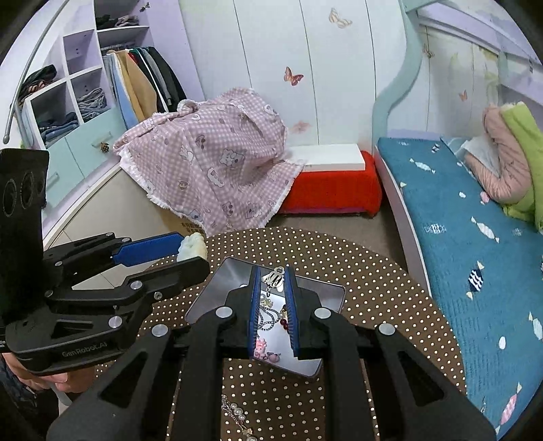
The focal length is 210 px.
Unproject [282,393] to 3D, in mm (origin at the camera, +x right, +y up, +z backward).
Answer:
(13, -185, -168)

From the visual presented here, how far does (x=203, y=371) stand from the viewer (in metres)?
0.05

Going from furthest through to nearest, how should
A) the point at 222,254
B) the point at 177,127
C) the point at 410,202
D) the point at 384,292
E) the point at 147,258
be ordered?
the point at 410,202
the point at 177,127
the point at 222,254
the point at 384,292
the point at 147,258

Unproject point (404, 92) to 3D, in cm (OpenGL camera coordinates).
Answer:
(83.1, 80.2, -92.4)

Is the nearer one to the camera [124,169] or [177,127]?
[177,127]

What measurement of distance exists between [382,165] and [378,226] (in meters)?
0.38

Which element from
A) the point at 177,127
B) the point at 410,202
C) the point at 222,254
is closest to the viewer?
the point at 222,254

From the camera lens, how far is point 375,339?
63 mm

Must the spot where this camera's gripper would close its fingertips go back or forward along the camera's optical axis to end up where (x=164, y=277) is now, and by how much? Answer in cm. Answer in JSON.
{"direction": "back", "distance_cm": 2.5}

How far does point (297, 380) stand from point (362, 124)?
1.41 m

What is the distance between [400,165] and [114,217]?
1.45m

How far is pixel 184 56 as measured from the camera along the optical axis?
97.1cm

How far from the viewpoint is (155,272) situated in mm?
102

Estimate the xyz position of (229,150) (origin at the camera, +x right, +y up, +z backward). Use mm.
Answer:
(-180, 303, -853)

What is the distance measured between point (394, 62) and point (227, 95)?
1.05 metres

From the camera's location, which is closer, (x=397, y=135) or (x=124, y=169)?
(x=124, y=169)

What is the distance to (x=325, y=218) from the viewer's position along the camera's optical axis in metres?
1.35

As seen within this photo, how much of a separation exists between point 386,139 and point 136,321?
146.4 cm

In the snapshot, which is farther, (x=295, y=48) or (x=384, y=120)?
(x=384, y=120)

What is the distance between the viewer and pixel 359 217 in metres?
1.29

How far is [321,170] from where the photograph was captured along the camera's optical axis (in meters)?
1.15

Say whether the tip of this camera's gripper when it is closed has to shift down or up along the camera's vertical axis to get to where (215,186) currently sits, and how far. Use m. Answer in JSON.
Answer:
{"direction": "up", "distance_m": 0.173}

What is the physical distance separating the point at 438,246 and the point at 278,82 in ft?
4.04

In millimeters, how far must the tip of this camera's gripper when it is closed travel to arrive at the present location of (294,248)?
196

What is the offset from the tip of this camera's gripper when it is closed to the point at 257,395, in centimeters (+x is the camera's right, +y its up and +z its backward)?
(-1.7, -15.4, -4.1)

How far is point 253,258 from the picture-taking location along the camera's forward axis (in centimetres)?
32.3

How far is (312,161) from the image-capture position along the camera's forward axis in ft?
3.86
